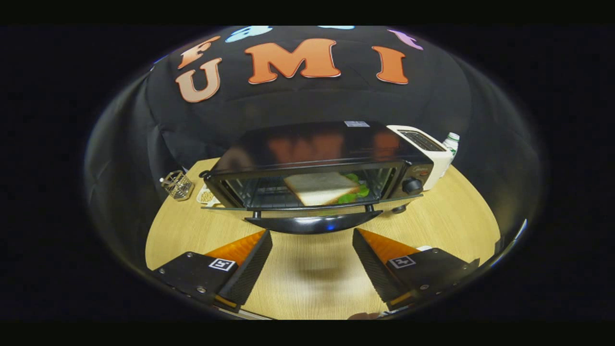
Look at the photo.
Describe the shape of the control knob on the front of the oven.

Round

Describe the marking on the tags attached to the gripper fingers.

Black-and-white square fiducial pattern

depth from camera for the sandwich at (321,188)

307 mm.

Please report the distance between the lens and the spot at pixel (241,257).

92 mm.

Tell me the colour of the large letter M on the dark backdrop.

The large letter M is orange.

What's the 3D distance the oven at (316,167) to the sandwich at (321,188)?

98 mm.

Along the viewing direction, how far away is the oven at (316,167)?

217 mm.

